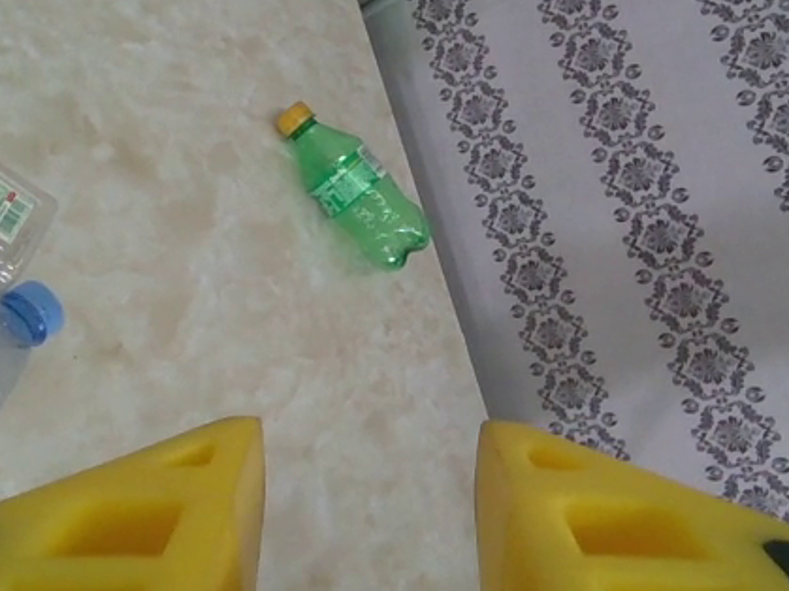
| physical length of the green bottle | 156 mm |
| the green bottle width, estimated | 57 mm |
| the yellow cap at pixel <298, 115>–the green bottle at pixel <345, 177> distance | 68 mm |
